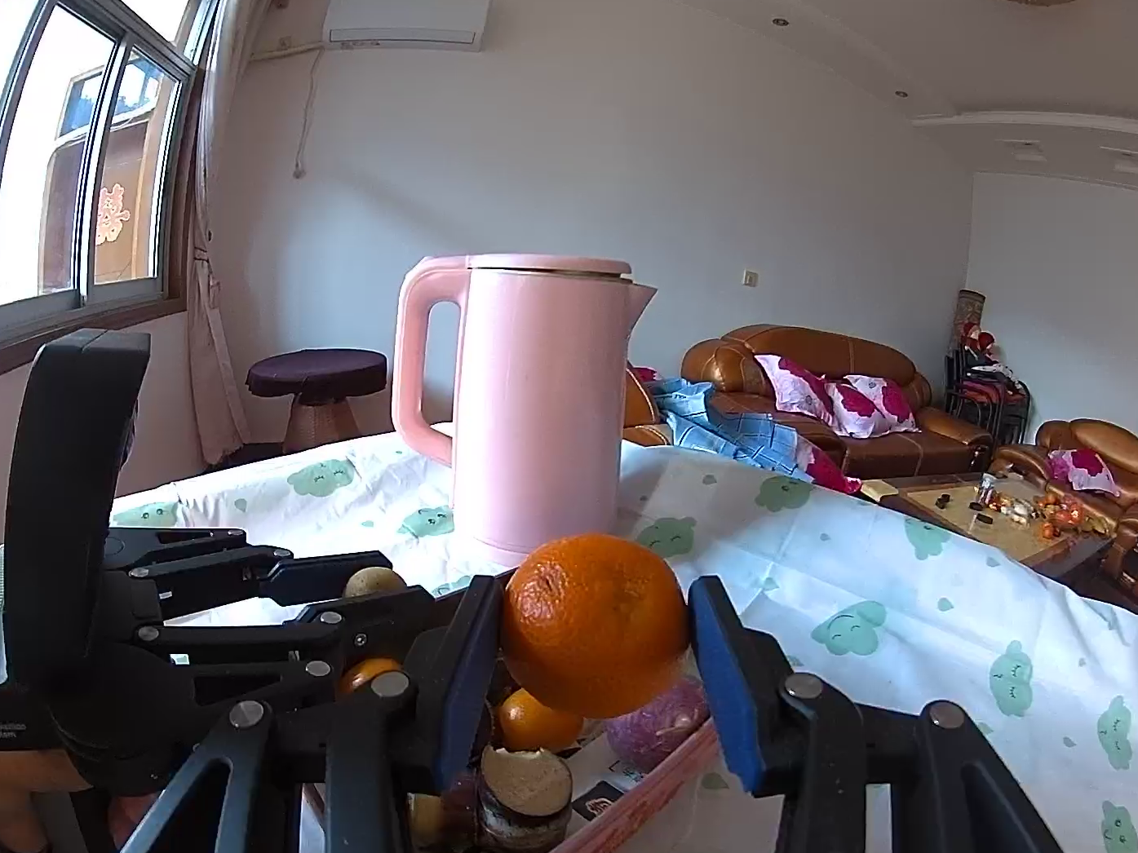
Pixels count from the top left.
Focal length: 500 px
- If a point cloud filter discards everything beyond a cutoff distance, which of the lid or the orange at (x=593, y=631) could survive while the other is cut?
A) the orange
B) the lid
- A)
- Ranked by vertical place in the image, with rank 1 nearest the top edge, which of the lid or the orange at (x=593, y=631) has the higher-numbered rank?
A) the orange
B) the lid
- A)
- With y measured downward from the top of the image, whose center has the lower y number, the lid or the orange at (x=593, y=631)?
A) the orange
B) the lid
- B)
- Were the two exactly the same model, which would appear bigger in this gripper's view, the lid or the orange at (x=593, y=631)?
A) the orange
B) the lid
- A)
